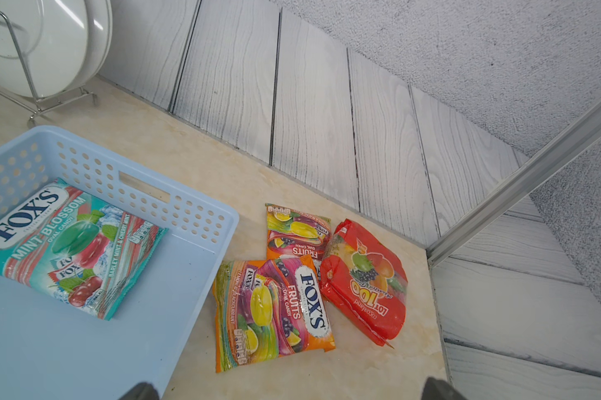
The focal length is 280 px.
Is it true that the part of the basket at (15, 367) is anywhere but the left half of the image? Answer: No.
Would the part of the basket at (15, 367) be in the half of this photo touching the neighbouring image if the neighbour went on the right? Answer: No.
